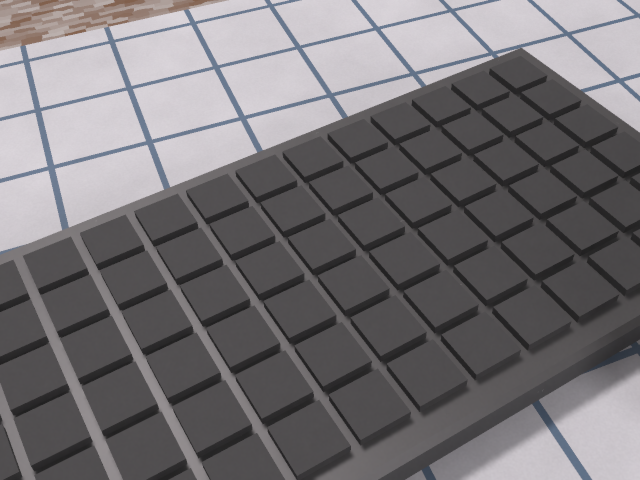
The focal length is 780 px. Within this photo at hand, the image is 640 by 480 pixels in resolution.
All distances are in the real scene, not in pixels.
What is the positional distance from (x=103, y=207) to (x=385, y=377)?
0.130m

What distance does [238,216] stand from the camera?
0.849 feet

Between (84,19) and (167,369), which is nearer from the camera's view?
(167,369)

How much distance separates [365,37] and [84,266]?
0.591 feet

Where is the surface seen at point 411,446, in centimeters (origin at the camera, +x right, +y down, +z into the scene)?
(2.4, 5.4, 20.4)

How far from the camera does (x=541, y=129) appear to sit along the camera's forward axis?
28.6 centimetres

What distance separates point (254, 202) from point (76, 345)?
3.04 inches

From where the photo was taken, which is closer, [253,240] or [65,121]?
[253,240]

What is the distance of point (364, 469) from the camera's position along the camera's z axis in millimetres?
200

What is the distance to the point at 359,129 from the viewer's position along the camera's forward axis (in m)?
0.288

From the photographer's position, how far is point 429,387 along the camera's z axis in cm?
21.3

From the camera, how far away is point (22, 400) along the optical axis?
0.699 ft

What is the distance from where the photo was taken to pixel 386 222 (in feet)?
0.838

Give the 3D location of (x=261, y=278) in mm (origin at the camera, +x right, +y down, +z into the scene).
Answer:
(-18, 12, 240)

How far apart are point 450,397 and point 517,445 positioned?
2.5 cm

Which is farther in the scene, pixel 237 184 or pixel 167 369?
pixel 237 184

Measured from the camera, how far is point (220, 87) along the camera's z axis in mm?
336

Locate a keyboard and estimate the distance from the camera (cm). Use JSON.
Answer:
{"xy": [332, 294], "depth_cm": 23.5}
